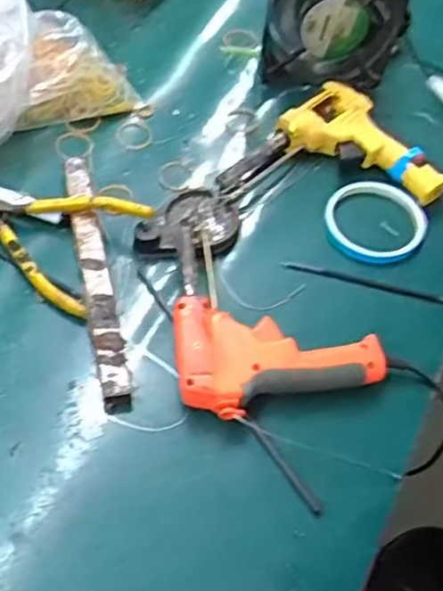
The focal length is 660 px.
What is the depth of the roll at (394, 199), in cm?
57.2
